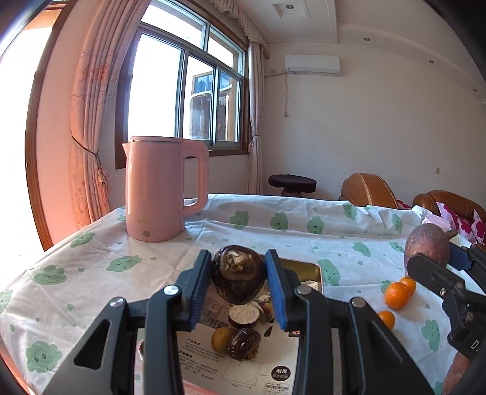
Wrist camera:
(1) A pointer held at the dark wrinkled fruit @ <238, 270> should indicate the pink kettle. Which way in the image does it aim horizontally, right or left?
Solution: Left.
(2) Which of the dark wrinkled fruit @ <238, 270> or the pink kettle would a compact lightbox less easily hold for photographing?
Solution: The pink kettle.
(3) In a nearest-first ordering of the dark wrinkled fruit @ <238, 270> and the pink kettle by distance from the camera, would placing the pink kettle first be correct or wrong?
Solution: Wrong.
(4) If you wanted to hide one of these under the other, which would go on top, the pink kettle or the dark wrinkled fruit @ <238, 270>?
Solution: The pink kettle.
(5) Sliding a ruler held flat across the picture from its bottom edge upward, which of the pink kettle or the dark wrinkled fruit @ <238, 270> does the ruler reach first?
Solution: The dark wrinkled fruit.
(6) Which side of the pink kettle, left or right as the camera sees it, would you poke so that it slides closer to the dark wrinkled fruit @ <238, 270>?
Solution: Left.
